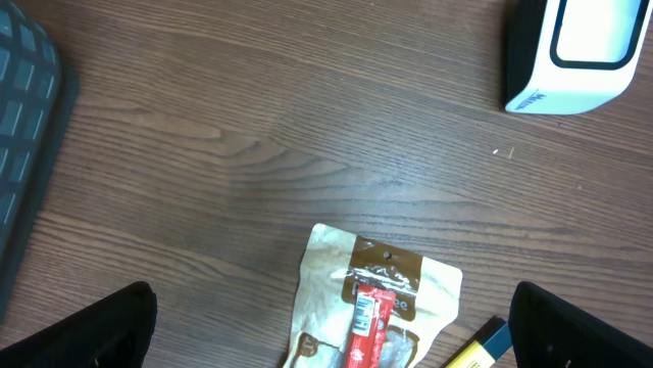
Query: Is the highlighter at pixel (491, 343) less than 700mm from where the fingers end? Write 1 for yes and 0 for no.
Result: 1
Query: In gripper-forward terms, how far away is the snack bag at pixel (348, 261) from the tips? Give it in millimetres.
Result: The snack bag at pixel (348, 261) is 181mm ahead.
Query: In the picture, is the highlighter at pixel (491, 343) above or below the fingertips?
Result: In the picture, the highlighter at pixel (491, 343) is below the fingertips.
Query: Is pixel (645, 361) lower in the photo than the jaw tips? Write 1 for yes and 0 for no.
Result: 1.
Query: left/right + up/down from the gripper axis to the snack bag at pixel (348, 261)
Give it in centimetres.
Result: Move 1.9cm right and 13.2cm down.
